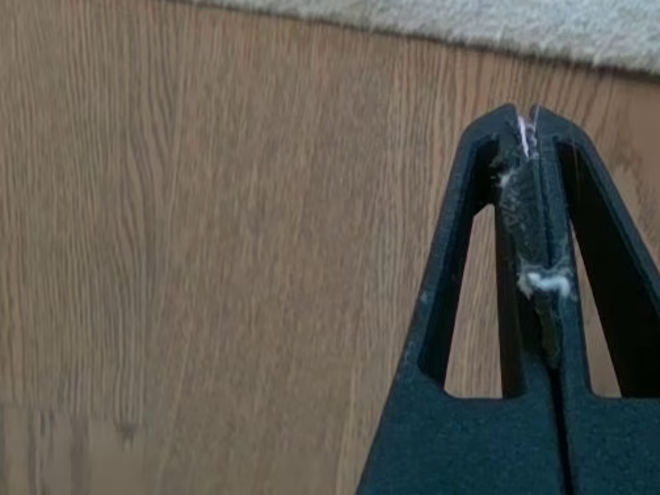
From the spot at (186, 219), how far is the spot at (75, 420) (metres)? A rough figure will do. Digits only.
0.17
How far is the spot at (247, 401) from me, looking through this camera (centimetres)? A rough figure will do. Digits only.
58
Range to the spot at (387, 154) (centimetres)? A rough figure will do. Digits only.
51
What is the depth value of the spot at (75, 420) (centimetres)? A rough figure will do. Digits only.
61
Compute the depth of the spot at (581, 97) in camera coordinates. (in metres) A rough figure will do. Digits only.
0.49
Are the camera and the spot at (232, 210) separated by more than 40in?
No
